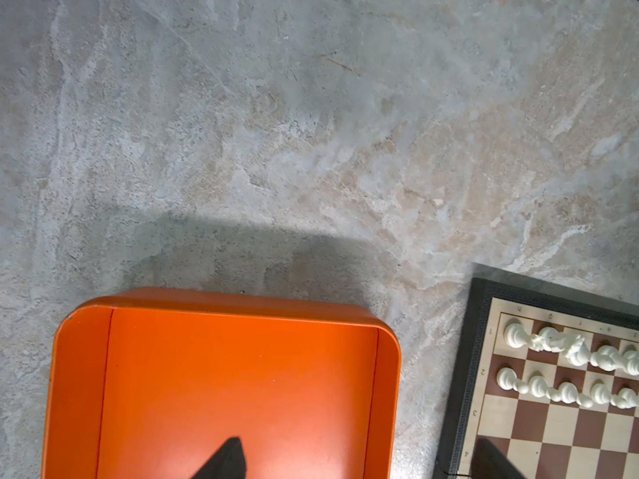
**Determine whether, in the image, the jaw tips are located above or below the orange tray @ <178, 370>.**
Below.

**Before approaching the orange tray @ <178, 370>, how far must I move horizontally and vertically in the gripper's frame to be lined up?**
Left: 12.1 cm / down: 7.3 cm.

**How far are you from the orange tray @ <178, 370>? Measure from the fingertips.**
18.0 cm.

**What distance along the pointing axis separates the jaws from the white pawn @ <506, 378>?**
12.9 cm.

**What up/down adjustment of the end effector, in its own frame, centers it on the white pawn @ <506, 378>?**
Down: 10.0 cm.

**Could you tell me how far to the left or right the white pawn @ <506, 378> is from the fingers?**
Right: 12.0 cm.

